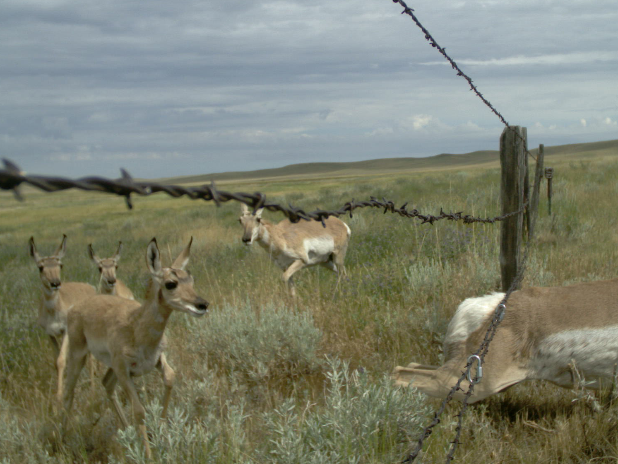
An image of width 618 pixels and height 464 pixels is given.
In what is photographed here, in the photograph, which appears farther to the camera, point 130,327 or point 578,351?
point 130,327

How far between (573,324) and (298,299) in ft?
14.5

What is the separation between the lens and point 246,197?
89.6 inches

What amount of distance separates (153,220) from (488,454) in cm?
2935

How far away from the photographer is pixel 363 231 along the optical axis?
523 inches

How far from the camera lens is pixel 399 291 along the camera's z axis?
6699 mm

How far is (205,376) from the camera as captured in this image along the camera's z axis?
4672mm

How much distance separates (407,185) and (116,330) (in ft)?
87.7

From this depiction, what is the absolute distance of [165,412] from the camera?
177 inches

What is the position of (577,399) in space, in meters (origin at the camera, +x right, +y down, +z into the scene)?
(1.63, 1.02, 3.22)

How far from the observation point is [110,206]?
5578 cm

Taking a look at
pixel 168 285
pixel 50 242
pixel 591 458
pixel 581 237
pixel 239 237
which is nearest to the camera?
pixel 591 458

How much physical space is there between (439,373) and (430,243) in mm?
4952

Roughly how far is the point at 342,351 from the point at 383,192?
21404 millimetres

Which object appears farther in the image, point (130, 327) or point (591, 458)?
point (130, 327)

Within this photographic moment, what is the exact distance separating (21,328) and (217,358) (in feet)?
12.6

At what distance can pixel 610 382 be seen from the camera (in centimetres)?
343

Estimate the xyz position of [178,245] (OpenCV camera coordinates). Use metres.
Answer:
(-4.06, 0.42, 17.37)

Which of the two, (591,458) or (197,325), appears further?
(197,325)

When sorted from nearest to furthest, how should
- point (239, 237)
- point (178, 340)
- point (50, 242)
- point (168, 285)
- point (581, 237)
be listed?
point (168, 285)
point (178, 340)
point (581, 237)
point (239, 237)
point (50, 242)

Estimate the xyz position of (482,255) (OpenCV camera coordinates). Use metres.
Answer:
(2.33, 0.32, 7.10)

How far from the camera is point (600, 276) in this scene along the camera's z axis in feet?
21.2

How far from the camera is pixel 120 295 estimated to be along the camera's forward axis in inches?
307
